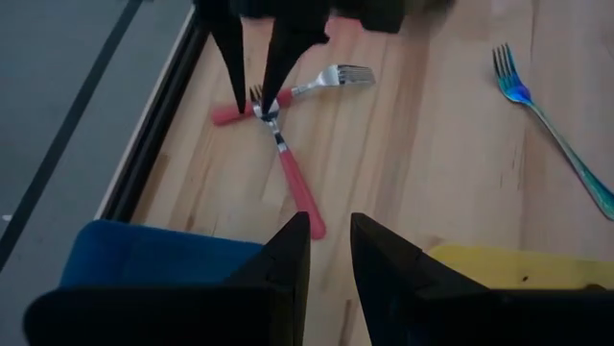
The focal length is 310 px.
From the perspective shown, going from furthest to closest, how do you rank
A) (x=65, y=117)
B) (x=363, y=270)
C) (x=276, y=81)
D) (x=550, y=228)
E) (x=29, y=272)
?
(x=65, y=117), (x=29, y=272), (x=550, y=228), (x=276, y=81), (x=363, y=270)

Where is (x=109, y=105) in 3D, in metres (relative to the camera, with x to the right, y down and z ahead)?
(-0.900, -0.319, 1.390)

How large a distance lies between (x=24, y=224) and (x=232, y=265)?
4.679ft

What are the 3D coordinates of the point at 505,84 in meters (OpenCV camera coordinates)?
(0.216, -0.101, 0.340)

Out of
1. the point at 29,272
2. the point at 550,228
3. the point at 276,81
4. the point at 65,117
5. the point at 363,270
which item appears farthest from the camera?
the point at 65,117

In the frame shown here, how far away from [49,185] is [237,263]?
1412 mm

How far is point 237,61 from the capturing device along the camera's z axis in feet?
0.70

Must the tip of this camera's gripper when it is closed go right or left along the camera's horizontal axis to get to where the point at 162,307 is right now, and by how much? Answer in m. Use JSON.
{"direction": "left", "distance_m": 0.027}

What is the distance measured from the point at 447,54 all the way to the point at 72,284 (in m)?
0.44

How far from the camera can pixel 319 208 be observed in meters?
0.32

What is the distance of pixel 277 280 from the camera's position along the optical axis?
61 millimetres

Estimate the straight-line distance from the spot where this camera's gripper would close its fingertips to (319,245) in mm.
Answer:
203

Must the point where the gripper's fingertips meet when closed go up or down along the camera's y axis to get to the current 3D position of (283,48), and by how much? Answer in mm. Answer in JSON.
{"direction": "up", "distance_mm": 107}

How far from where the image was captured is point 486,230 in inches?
11.76

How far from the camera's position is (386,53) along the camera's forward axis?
0.37 metres

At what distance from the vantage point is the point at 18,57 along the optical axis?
1513mm

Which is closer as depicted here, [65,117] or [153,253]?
[153,253]

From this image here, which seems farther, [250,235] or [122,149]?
[122,149]

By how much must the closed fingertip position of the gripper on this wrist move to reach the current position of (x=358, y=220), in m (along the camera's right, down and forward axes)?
(0.006, -0.005, -0.008)

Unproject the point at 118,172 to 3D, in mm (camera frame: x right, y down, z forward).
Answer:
(-206, -4, 333)

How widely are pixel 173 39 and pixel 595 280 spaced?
5.506 feet

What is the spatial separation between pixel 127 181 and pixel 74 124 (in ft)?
4.49

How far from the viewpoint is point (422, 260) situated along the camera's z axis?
0.234ft

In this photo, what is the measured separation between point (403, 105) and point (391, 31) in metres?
0.15

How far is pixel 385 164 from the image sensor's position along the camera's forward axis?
1.073 feet

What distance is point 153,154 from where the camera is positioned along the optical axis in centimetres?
34.6
